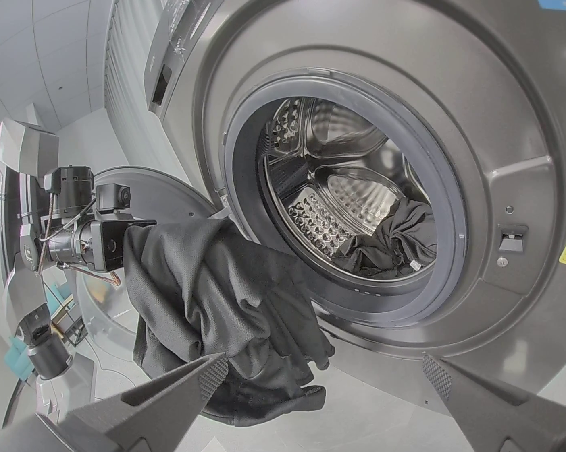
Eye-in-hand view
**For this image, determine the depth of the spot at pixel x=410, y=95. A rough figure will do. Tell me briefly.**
I'd estimate 10 cm.

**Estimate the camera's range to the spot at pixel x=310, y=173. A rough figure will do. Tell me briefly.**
Maybe 58 cm.

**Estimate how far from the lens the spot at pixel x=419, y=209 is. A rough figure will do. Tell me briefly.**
Maybe 36 cm.

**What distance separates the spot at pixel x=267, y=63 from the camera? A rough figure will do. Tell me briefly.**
17 cm.

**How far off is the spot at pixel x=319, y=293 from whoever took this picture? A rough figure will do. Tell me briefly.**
I'd say 34 cm.

